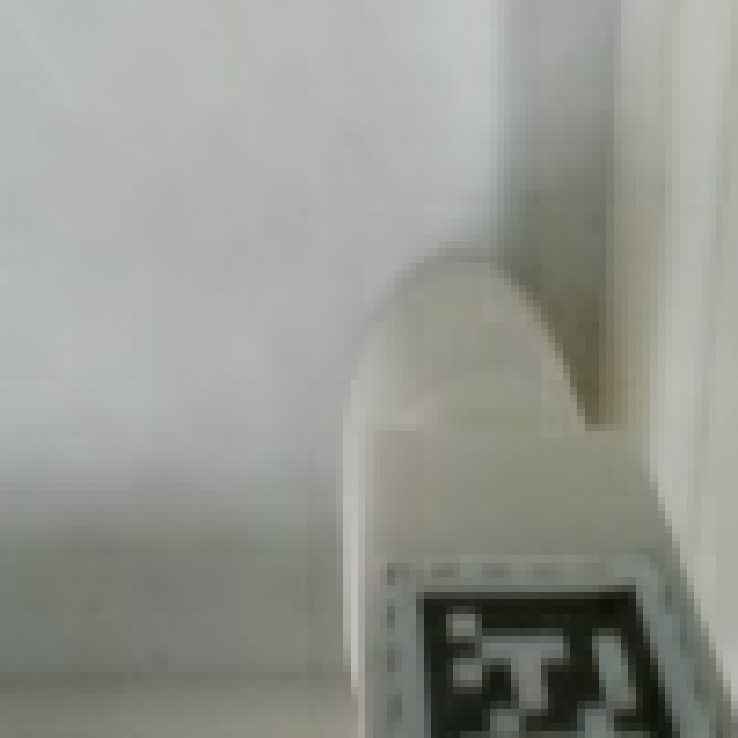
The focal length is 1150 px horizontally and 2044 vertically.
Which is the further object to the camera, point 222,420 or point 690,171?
point 222,420

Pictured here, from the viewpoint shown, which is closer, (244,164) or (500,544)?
(500,544)

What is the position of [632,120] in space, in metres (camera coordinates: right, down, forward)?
(0.033, -0.018, 0.143)

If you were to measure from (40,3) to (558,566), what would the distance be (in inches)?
3.07

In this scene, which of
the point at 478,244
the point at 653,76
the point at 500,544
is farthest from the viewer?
the point at 478,244

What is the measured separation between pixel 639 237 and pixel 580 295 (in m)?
0.018

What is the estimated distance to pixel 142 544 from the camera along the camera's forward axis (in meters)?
0.159

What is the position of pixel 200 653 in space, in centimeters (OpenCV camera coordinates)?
(-2.3, 2.2, 16.2)

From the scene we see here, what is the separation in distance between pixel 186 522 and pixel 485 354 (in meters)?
0.046

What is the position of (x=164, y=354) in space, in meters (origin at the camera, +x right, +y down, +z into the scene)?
(-0.027, -0.001, 0.155)

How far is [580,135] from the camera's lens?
15.3cm

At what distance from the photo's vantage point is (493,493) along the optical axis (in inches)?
4.55

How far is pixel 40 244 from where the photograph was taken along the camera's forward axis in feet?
0.496

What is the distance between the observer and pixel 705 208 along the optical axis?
12.8cm

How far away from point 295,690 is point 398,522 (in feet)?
0.174

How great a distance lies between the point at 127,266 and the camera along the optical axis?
152 mm

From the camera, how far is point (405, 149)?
0.498ft

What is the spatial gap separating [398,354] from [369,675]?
0.166ft

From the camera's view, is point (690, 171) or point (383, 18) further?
point (383, 18)

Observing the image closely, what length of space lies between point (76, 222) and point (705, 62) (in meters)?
0.079

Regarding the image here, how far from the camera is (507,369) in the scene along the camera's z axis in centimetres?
13.6

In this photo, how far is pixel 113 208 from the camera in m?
0.151

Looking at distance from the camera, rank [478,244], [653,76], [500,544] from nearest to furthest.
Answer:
[500,544], [653,76], [478,244]
